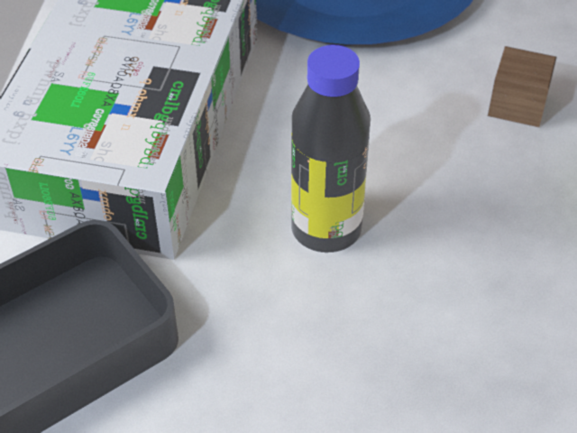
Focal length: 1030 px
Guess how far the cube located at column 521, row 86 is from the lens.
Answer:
736 millimeters.
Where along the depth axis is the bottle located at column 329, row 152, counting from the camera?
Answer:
611 millimeters.
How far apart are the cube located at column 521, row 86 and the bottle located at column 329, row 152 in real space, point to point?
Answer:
198 millimeters.
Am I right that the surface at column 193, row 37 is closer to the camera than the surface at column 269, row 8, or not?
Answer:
Yes.
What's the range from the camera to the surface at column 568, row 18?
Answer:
846 millimeters.
